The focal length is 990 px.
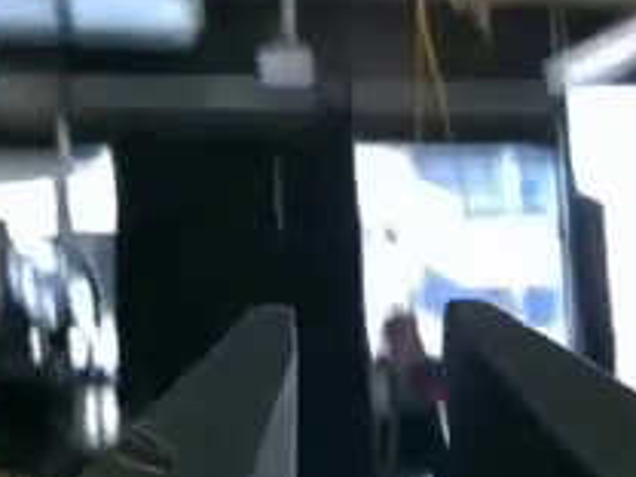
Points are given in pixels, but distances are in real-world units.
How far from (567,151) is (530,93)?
11.32 inches

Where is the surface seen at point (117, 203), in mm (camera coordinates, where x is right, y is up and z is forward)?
(-388, 70, 1926)

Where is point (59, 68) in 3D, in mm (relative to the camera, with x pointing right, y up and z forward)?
(-1001, 659, 3817)

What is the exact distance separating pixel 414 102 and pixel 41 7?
1526 millimetres

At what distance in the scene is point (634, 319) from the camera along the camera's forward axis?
3.757m

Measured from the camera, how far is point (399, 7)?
4.088 metres

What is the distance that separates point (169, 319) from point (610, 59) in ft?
8.896

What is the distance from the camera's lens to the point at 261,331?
98mm

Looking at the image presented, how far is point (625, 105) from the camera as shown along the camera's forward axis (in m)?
4.023

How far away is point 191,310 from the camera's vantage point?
6.210 feet

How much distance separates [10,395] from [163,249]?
127.1 cm

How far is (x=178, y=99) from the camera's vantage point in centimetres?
387.8

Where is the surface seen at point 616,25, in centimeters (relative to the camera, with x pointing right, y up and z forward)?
(124.4, 89.1, 414.4)

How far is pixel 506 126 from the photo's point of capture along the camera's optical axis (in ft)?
13.147

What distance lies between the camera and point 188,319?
1887 mm

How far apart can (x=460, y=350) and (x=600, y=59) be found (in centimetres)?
413.7

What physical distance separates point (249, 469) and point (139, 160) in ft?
6.322

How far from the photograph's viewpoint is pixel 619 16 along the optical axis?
4195mm
